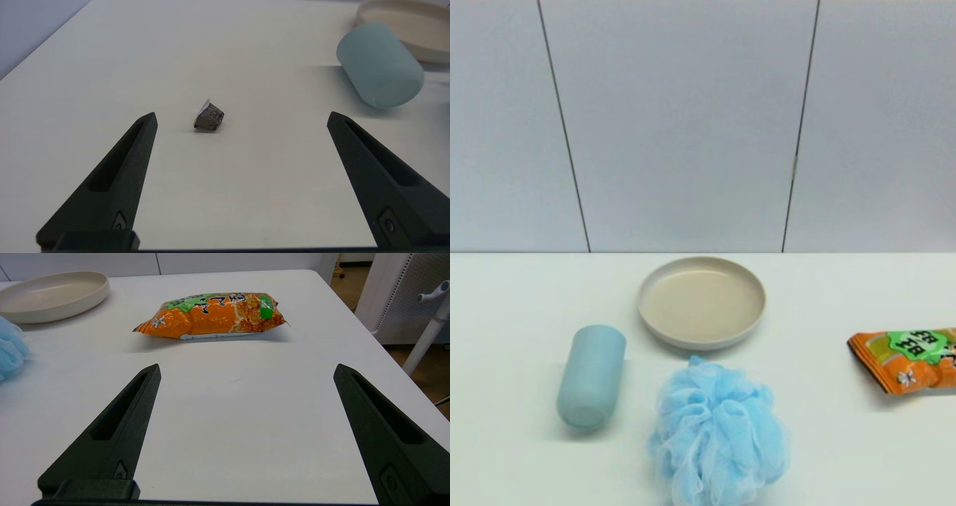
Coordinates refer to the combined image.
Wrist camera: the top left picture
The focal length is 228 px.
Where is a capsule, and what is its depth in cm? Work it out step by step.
Pixel: (209, 116)
Endpoints: (202, 128), (217, 107)
Span in the image = √((217 − 202)² + (128 − 107)²) = 26 px
Physical span ≈ 3.0 cm
Depth = focal length × physical span / span in the image = 228 × 3.0 / 26 = 26.3 cm
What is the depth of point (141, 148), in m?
0.096
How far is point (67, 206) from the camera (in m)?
0.067
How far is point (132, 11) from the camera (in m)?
0.472
